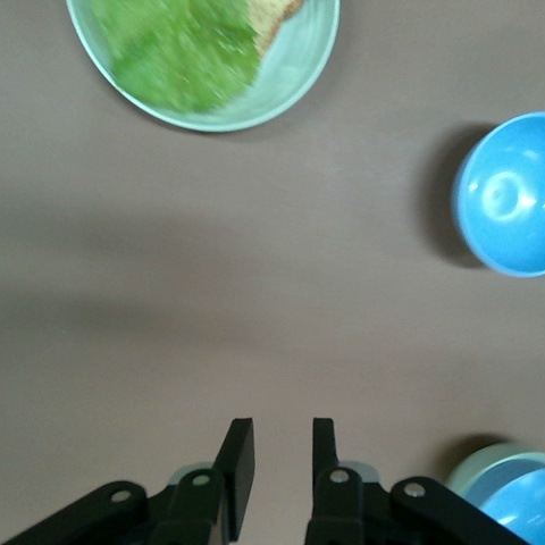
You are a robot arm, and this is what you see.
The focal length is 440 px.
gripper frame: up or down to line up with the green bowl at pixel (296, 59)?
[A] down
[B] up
[B] up
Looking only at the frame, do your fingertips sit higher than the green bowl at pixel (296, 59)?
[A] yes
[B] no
[B] no
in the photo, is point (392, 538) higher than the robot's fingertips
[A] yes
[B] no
[B] no
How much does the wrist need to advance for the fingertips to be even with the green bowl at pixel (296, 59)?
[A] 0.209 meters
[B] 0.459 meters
[A] 0.209 meters
